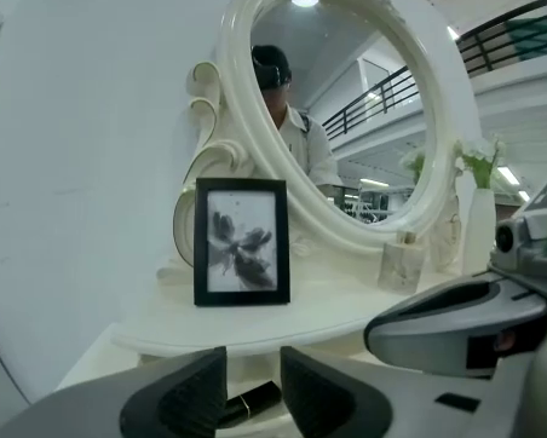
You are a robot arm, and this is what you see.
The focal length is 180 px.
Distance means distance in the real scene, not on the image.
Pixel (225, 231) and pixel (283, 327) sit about 5.0 inches from each other.
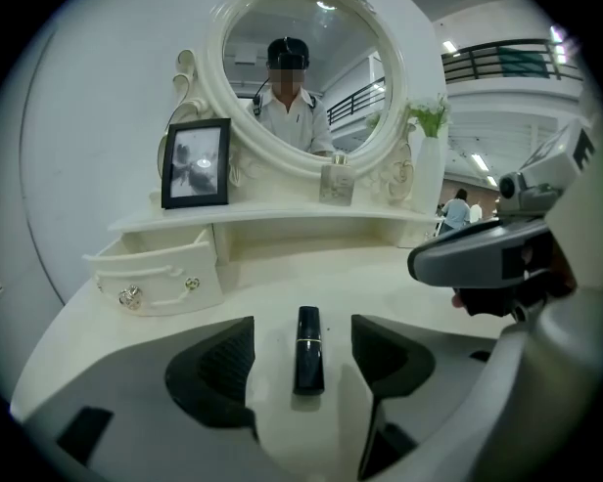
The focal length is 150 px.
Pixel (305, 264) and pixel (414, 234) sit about 12.0 inches from each other.
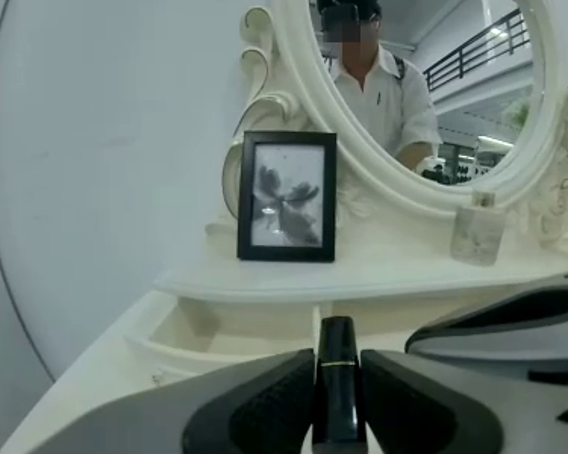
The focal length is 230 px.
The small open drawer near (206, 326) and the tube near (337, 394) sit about 8.3 inches from each other.
